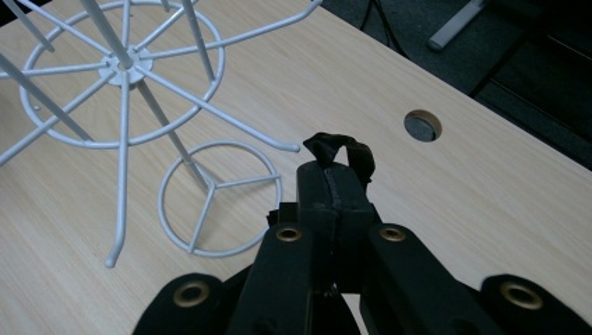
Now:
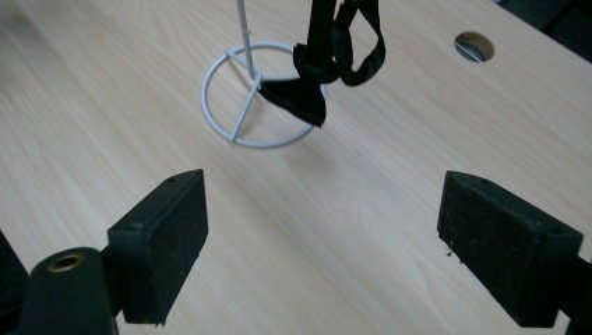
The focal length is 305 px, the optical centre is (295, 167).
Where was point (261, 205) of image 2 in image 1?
hidden
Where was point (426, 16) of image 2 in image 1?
[375, 96]
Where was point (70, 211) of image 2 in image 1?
out of view
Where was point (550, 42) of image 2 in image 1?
[492, 114]
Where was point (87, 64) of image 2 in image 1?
[40, 179]
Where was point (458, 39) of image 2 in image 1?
[407, 117]
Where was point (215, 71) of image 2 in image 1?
[171, 176]
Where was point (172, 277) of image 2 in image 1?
on the gripper
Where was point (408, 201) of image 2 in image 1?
hidden
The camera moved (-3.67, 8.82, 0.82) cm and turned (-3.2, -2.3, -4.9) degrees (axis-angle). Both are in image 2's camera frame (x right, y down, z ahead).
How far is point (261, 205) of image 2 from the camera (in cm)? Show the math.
Same point in image 1: hidden, so can't triangulate
Estimated depth ≈ 29.3 cm
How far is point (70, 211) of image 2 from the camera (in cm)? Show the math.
Same point in image 1: out of view, so can't triangulate
Estimated depth ≈ 28.6 cm
